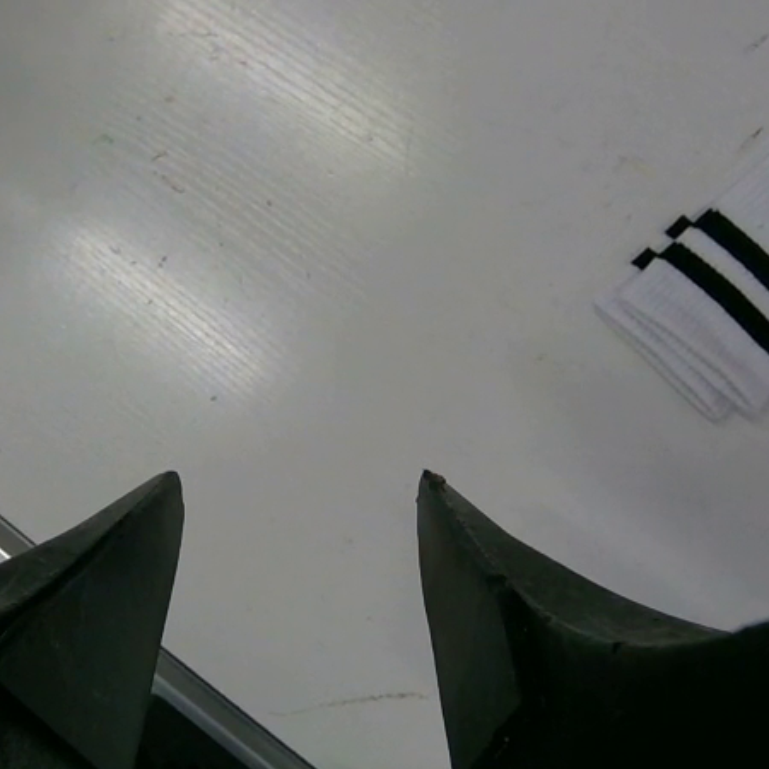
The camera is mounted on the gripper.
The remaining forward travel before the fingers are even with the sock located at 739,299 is 13.5 cm.
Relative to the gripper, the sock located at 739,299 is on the right.
